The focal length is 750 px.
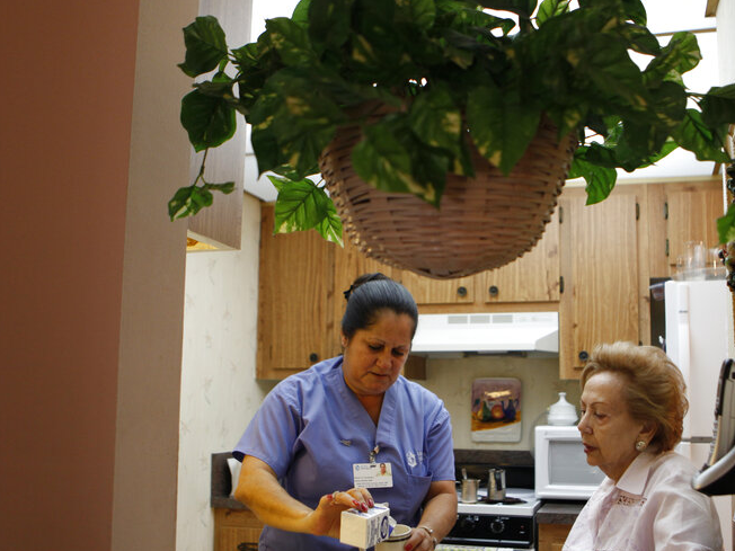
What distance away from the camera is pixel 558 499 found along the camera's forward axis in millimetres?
3391

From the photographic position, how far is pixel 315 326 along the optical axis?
4.29 m

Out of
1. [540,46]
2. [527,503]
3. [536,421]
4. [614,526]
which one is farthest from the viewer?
[536,421]

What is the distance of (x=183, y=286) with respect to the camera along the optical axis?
121 centimetres

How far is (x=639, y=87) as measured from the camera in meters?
0.66

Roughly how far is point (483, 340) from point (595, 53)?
10.3 feet

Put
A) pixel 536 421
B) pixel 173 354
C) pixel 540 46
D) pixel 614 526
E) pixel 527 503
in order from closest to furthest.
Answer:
pixel 540 46
pixel 173 354
pixel 614 526
pixel 527 503
pixel 536 421

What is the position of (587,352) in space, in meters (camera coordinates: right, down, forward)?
(1.09, 0.38, 3.63)

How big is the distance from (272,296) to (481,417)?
1388mm

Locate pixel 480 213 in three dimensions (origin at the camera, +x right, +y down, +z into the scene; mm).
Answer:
(115, -62, 757)

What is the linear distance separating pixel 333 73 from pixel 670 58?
34cm

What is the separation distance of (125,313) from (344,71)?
0.52 meters

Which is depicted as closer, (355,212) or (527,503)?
(355,212)

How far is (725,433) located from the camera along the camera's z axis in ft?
3.63

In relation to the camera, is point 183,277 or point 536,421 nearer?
point 183,277

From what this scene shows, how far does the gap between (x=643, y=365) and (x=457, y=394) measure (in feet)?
8.73

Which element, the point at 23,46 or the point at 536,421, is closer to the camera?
the point at 23,46

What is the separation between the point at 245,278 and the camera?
4.32 metres

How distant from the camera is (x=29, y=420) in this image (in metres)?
1.14

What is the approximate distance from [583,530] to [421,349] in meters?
2.16

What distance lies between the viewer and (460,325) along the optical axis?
3.91m

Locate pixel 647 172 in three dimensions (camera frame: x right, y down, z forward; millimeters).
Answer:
(1413, -519, 3713)

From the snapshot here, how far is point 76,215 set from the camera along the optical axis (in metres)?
1.14
